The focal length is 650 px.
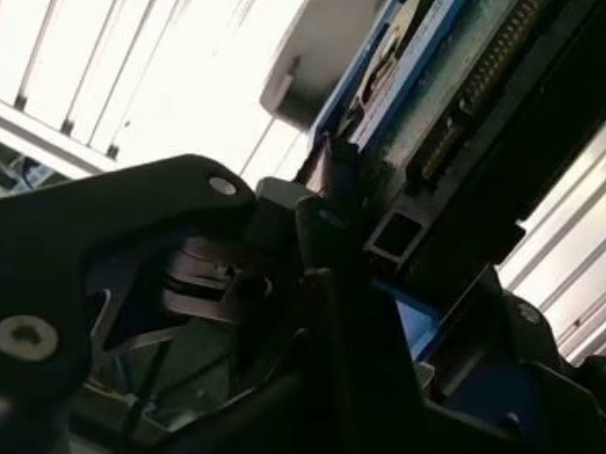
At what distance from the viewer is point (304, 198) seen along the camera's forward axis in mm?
123

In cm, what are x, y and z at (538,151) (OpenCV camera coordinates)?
(4.0, -1.3, 10.8)

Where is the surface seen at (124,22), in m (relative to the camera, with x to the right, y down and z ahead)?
(-0.132, -0.153, 0.498)

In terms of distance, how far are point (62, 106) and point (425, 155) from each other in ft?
1.578

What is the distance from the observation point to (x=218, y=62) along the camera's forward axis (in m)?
0.505

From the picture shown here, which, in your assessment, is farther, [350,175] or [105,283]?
[350,175]

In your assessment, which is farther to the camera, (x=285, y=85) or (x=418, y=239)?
(x=285, y=85)

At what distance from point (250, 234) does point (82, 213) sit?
0.100 feet

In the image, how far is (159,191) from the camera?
0.102 metres

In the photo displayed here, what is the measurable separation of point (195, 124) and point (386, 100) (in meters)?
0.401

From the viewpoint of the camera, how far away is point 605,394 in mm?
111

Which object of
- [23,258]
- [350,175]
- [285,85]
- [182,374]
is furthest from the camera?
[182,374]

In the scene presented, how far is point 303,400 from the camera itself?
80 millimetres

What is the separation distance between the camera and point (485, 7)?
11.5 cm

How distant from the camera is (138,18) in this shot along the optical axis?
0.497 meters

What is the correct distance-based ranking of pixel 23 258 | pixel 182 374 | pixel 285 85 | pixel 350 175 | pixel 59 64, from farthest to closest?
pixel 182 374 > pixel 59 64 > pixel 285 85 > pixel 350 175 > pixel 23 258

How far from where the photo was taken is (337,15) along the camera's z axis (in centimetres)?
47.0

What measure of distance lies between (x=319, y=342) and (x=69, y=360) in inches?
1.23

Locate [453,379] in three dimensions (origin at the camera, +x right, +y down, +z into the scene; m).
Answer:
(0.029, 0.029, 0.121)

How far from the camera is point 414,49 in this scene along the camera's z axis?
5.72 inches

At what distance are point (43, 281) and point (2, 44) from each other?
50.5 cm
